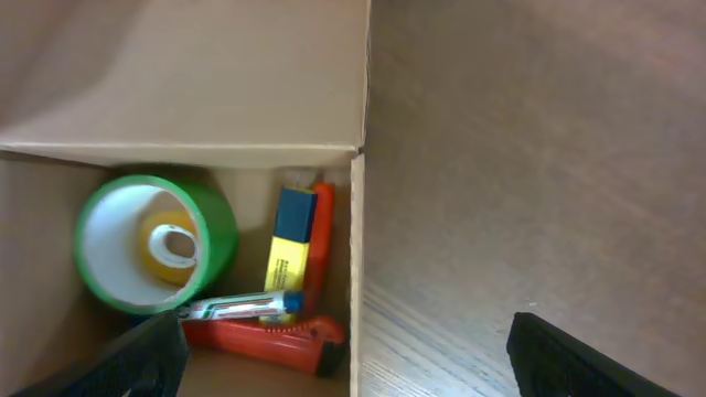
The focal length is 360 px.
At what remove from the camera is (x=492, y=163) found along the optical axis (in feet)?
0.861

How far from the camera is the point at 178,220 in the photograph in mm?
257

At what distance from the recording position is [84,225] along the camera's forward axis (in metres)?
0.231

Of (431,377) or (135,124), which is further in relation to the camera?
(431,377)

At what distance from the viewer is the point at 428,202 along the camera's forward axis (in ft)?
0.872

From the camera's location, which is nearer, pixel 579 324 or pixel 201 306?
pixel 201 306

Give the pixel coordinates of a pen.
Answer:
(237, 306)

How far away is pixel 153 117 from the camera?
17.5cm

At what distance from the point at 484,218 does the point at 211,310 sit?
20.1 cm

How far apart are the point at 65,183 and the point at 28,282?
0.062m

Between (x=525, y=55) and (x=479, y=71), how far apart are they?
35mm

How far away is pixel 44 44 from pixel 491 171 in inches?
11.29

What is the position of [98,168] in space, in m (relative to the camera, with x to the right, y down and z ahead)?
(-0.176, -0.020, 0.248)

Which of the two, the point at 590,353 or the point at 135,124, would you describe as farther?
the point at 135,124

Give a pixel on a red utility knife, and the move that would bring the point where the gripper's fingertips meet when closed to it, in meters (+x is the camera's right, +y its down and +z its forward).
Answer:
(265,334), offset (-0.054, 0.053, 0.134)

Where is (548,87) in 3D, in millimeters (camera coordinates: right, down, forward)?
(145, -80, 259)

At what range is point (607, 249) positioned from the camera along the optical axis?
0.847 feet

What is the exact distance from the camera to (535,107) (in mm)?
260

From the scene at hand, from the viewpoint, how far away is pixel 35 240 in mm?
207
